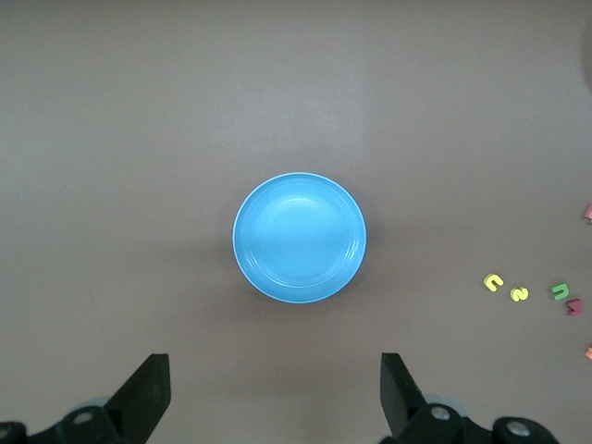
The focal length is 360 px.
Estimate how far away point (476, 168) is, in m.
0.55
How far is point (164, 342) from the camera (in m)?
0.58
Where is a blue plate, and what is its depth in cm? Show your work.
Location: (299, 235)
Edges: (233, 237), (365, 237)
Size in the image = 365 - 233 = 132 px
Physical size ≈ 19.6 cm
Depth = focal length × physical size / size in the image = 360 × 19.6 / 132 = 53.5 cm
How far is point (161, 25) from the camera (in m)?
0.51
